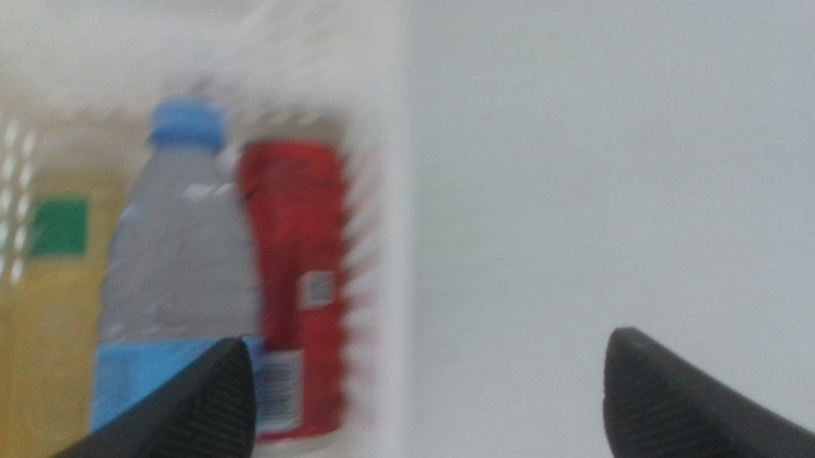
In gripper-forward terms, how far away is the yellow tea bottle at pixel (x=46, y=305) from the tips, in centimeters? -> 14.1 centimeters
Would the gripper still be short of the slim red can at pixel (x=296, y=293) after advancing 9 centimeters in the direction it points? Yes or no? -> yes
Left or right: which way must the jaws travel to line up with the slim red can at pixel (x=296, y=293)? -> left
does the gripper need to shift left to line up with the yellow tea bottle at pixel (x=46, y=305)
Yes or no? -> yes
